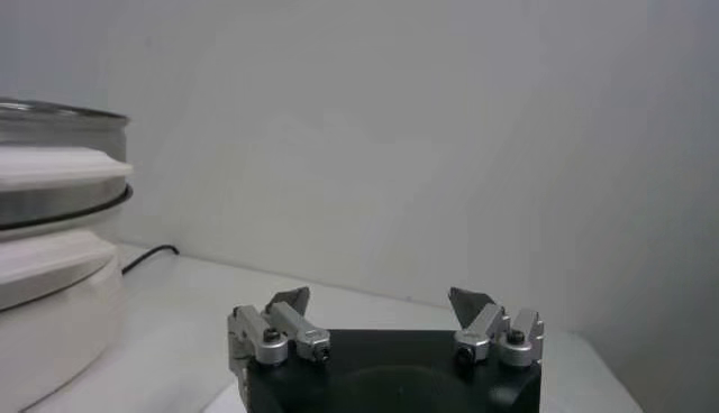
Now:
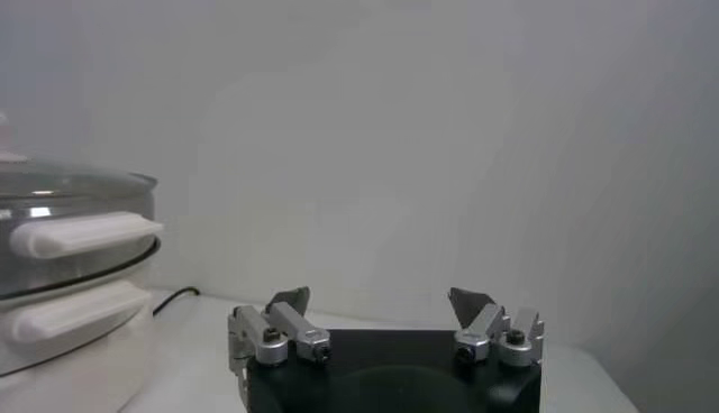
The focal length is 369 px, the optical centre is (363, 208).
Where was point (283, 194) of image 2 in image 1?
[275, 152]
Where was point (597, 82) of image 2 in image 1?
[629, 52]
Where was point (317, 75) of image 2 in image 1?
[321, 21]
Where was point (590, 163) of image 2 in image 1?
[610, 141]
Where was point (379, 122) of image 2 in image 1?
[386, 79]
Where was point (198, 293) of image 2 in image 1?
[176, 252]
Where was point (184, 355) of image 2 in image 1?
[158, 317]
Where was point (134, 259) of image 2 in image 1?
[98, 206]
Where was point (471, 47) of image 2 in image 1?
[495, 2]
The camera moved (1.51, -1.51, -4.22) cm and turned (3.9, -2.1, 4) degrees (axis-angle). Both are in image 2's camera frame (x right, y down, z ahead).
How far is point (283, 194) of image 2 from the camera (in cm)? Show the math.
Match in image 1: (275, 152)
Lens distortion: small
Corrected for the turn = (275, 152) rotated by (-3.9, 2.1, -4) degrees = (287, 183)
Parallax in y = 183 - 194 = -11 px
Pixels from centre = 183 - 208 = -25 px
Depth = (focal length × move down - pixels from centre × move ahead) / parallax = (369 × (-1.51) - (-25) × (-4.22)) / (-11) = (-557.19 - 105.5) / (-11) = -662.69 / (-11) = 60.2 cm
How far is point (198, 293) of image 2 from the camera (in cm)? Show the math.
Match in image 1: (176, 252)
Lens distortion: small
Corrected for the turn = (176, 252) rotated by (-3.9, 2.1, -4) degrees = (195, 289)
Parallax in y = 289 - 293 = -4 px, too small to triangulate
Depth ≈ 65.4 cm
